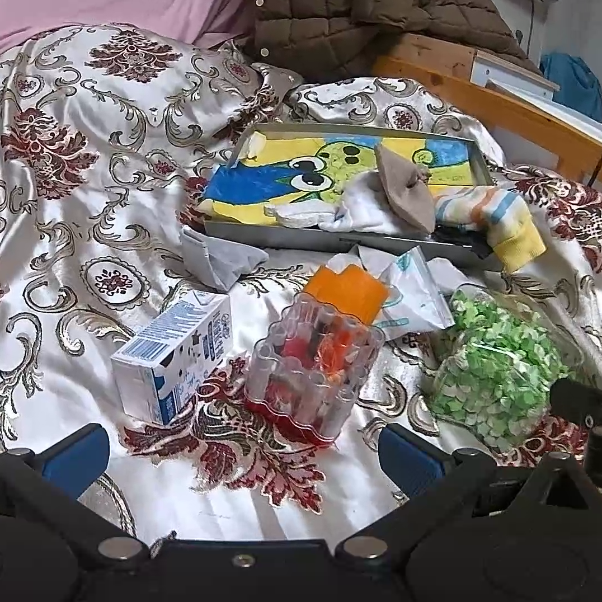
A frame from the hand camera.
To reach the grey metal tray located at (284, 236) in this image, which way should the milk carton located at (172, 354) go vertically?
Up.

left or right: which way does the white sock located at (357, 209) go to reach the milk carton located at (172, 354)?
Left.

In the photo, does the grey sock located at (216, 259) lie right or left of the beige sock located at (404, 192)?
Left.

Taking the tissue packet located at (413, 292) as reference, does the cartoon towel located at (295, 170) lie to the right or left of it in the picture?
Left.

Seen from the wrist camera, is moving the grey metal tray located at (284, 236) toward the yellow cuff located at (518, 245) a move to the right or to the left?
Right.

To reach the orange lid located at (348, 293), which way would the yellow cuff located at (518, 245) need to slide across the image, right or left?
Left.

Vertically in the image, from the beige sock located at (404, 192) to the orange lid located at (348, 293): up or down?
Down.

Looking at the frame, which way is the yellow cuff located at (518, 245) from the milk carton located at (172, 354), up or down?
Up.

